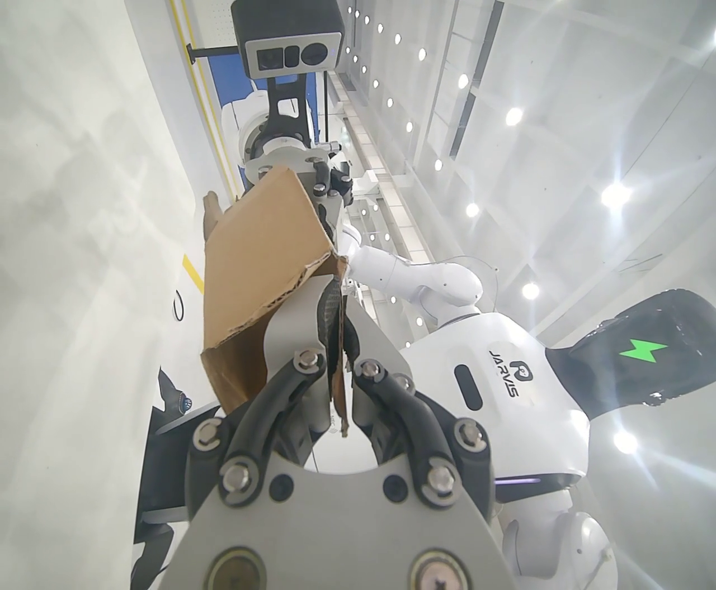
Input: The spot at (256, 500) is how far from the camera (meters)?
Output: approx. 0.06 meters
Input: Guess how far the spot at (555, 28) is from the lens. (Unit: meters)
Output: approx. 2.91 meters
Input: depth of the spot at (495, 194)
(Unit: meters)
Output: approx. 4.40 meters
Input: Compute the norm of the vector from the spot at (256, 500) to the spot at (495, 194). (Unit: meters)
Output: approx. 5.38 meters
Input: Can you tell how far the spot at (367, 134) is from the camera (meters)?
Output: approx. 6.84 meters
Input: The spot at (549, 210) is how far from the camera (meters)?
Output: approx. 3.66 meters
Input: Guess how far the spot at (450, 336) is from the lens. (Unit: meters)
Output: approx. 0.46 meters
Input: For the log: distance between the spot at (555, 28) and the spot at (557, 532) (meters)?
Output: approx. 5.07 meters
